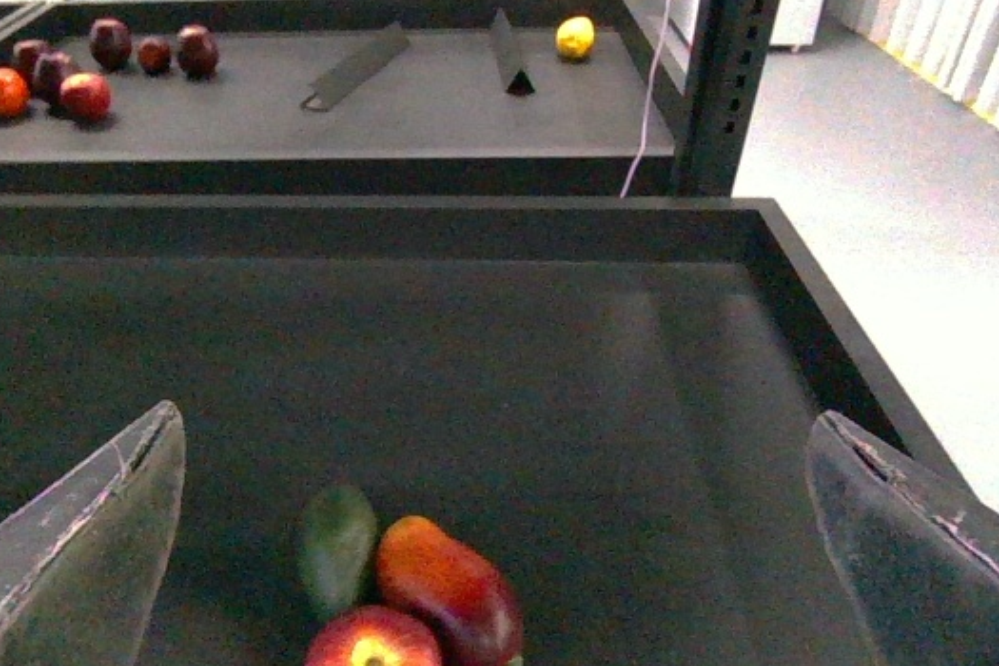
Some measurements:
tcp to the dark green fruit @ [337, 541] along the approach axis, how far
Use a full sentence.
The approach-axis offset between the TCP and the dark green fruit @ [337, 541] is 265 millimetres.

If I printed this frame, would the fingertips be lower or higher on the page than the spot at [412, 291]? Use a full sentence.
The fingertips are lower in the frame.

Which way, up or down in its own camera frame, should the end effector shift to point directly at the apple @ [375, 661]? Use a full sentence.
The gripper, to aim squarely at the apple @ [375, 661], must move in the image down.

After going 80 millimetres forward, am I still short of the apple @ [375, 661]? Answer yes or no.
Yes

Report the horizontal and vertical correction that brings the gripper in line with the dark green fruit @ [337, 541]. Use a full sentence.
Before approaching the dark green fruit @ [337, 541], the arm must first move 71 millimetres to the left and 338 millimetres down.

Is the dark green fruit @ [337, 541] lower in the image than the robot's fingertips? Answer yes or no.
Yes.

